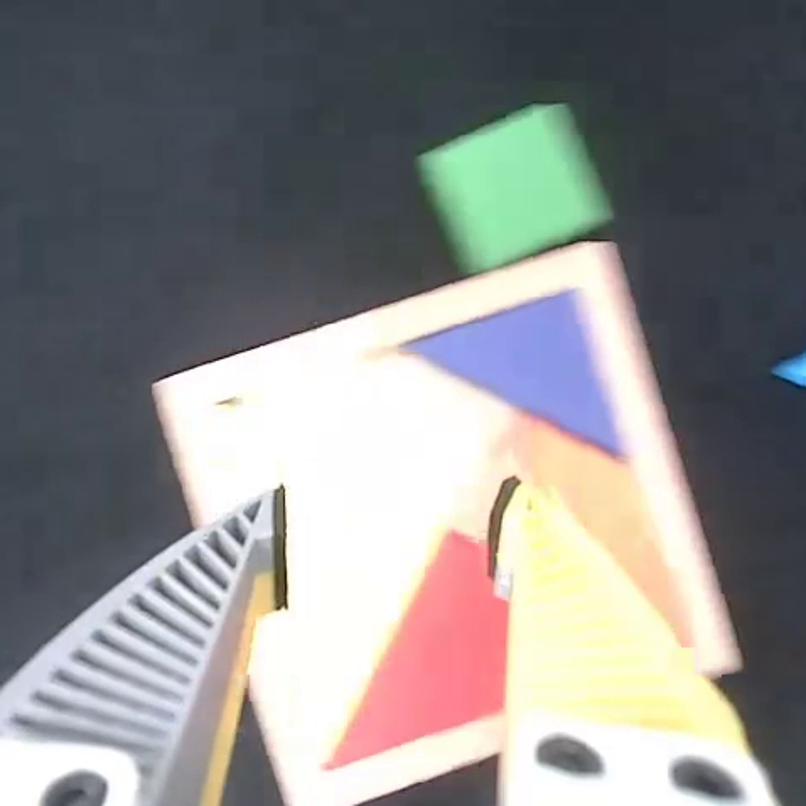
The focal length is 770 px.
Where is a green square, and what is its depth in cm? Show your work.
Location: (515, 186)
Opposite edges: (444, 220), (586, 156)
Span in the image = √((586 − 444)² + (220 − 156)²) = 156 px
Physical span ≈ 4.3 cm
Depth = focal length × physical span / span in the image = 770 × 4.3 / 156 = 21.2 cm
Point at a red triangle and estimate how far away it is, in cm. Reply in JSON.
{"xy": [439, 675], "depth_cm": 20.4}
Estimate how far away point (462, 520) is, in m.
0.205
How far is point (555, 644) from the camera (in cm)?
9.1
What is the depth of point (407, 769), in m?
0.203
